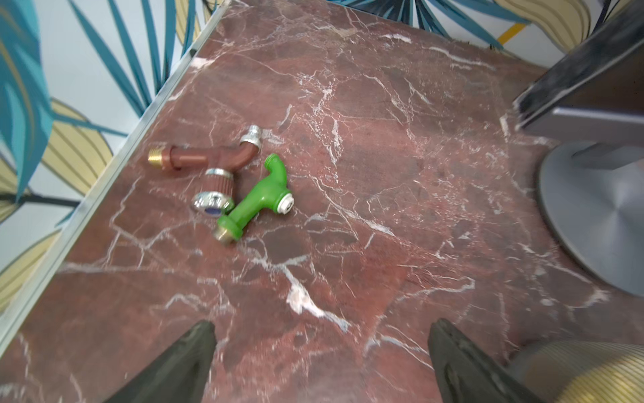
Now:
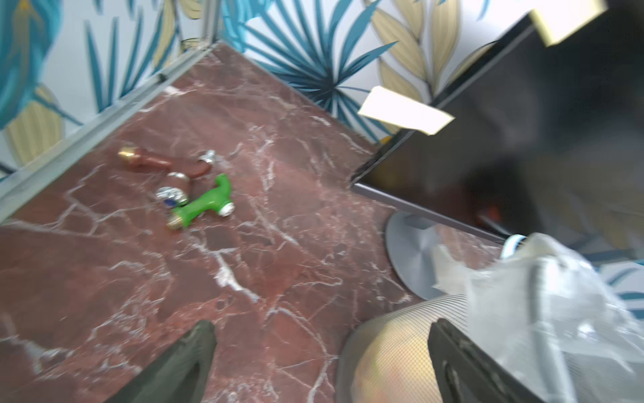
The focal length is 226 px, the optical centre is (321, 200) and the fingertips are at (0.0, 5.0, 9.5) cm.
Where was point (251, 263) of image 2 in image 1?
[331, 273]
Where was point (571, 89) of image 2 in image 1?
out of view
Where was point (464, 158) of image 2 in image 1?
out of view
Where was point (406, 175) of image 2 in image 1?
out of view
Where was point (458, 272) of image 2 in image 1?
out of view
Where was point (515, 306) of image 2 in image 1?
out of view
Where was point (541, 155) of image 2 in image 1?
out of view
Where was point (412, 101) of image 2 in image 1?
out of view
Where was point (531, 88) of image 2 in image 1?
out of view
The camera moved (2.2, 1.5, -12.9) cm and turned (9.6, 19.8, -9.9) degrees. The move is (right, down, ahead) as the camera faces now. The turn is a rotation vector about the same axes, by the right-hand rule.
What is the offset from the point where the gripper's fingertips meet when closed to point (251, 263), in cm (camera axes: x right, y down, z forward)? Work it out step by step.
Match in image 1: (331, 273)
Lens distortion: small
With the camera's turn undone = (331, 273) rotated by (-9.6, -19.8, 9.9) degrees = (230, 317)
Parallax in y = 317 - 263 = 54 px
Pixels from centre = 317 - 200 = 117 px
Depth = (focal length · move down - pixels from centre · move ahead) / parallax = (226 · 1.5 - 117 · (-12.9)) / 54 = (339 - (-1509.3)) / 54 = 1848.3 / 54 = 34.2 cm
Right of the camera ≈ -10.7 cm
Down from the camera ≈ 8.9 cm
From the fingertips = (right, down, depth) - fingertips = (-10.7, 8.9, 34.2) - (0.0, 5.0, 9.5) = (-10.7, 3.9, 24.7) cm
Between the fingers? no
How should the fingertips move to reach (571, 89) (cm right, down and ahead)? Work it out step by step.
Match in image 1: out of view, so can't triangulate
Depth by eye ≈ 14.9 cm
Right of the camera ≈ 16.5 cm
Down from the camera ≈ -6.9 cm
From the fingertips = (right, down, depth) - fingertips = (16.5, -6.9, 14.9) - (0.0, 5.0, 9.5) = (16.5, -11.9, 5.4) cm
Between the fingers? no
